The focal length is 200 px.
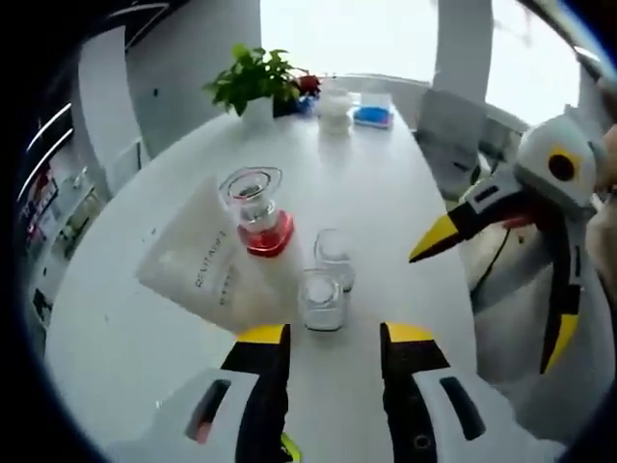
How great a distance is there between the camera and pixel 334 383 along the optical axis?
0.173 m

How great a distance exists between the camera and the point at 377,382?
0.170 meters

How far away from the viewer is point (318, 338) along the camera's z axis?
209 mm

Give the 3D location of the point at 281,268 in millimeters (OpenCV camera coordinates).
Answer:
(-35, 23, 147)

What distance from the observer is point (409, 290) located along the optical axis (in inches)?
9.57

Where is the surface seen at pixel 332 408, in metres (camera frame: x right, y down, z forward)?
(0.003, 0.174, 0.153)

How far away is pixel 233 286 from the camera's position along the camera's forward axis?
9.9 centimetres

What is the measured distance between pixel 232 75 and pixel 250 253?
815 mm

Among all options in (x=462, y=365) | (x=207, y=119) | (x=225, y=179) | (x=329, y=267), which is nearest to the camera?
(x=329, y=267)

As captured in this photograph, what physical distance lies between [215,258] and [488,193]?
0.201 m

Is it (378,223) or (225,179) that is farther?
(225,179)

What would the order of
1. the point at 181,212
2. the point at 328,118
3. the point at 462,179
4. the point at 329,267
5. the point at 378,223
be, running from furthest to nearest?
the point at 462,179, the point at 328,118, the point at 378,223, the point at 329,267, the point at 181,212

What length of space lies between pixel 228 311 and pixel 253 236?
54mm

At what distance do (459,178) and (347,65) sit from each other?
5.046ft

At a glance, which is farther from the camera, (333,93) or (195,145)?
(195,145)

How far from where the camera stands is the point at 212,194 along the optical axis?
86 millimetres

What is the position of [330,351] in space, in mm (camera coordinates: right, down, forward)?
(2, 124, 198)

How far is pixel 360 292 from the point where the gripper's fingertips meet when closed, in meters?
0.129

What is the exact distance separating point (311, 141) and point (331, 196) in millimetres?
295

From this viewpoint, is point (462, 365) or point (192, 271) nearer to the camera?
point (192, 271)

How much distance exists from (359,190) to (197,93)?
260.4 centimetres

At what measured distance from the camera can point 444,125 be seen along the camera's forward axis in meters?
1.120

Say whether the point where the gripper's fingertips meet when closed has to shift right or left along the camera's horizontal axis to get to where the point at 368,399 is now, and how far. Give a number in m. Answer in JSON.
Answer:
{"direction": "right", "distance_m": 0.044}

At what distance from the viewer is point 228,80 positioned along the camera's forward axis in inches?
21.47

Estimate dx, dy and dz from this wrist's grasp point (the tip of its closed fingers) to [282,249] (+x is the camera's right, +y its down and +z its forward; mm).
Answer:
(-29, -42, 16)

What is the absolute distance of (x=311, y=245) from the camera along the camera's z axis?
0.299 metres

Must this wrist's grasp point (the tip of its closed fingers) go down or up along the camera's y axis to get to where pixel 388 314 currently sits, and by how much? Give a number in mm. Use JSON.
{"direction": "down", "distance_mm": 42}
